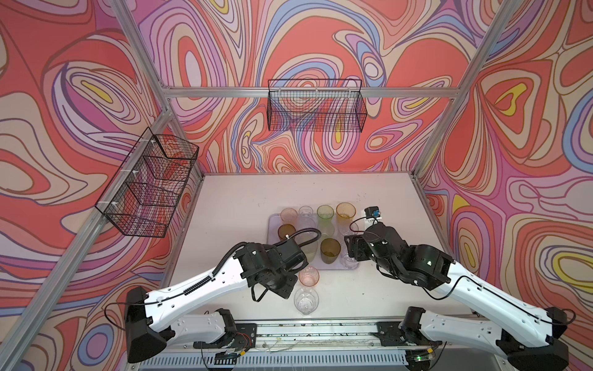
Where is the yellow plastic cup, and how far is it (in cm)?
(344, 210), 102.5 cm
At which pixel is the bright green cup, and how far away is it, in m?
(325, 212), 1.036 m
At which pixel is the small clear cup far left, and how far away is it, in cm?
(305, 212), 103.0 cm
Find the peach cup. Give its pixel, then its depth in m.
(289, 215), 1.013 m
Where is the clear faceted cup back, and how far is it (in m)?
(352, 264), 0.854 m
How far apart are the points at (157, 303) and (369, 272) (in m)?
0.734
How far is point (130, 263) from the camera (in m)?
0.761
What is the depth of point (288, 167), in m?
1.246
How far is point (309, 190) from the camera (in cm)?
115.4
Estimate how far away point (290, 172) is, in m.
1.264
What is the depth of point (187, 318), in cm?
53.4
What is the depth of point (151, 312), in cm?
40.1
